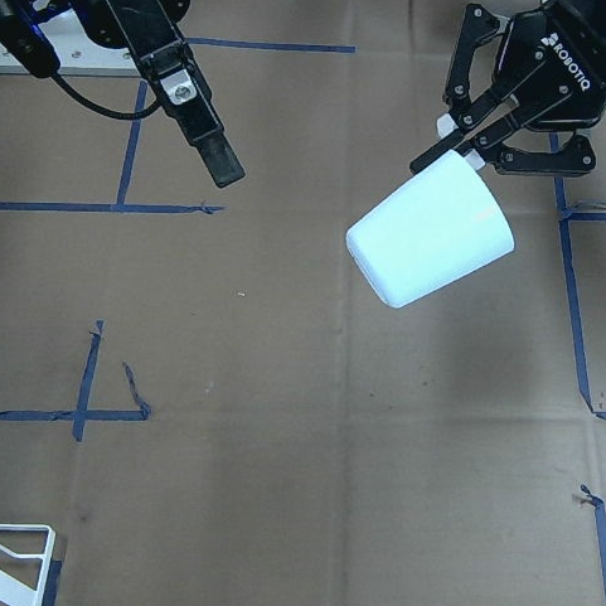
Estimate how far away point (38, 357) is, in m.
0.867
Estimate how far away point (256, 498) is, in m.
0.806
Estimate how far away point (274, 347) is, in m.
0.884
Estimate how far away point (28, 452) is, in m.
0.820
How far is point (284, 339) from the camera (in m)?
0.889
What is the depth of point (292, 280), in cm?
92.7
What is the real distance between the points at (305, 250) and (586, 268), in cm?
30.4
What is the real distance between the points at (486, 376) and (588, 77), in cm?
40.8
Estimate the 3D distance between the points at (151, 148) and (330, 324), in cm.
31.0
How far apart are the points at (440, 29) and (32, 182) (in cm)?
52.0
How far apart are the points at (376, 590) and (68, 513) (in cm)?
28.7
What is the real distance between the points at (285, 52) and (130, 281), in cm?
35.8
